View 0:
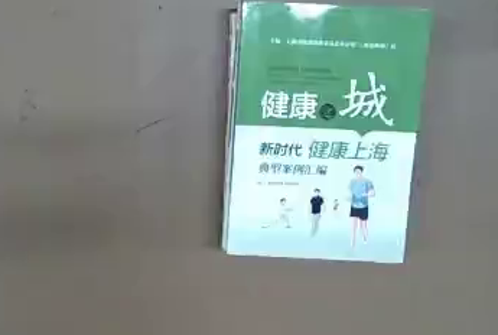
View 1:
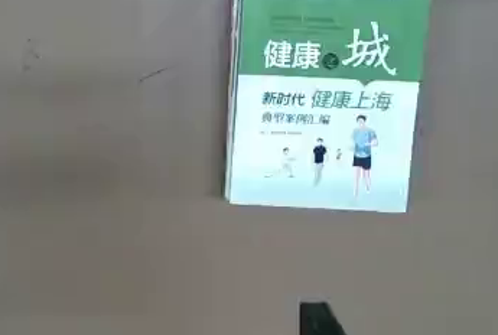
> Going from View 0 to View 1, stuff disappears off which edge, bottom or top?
Top.
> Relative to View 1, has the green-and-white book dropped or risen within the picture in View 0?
Dropped.
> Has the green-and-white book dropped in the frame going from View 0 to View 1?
No.
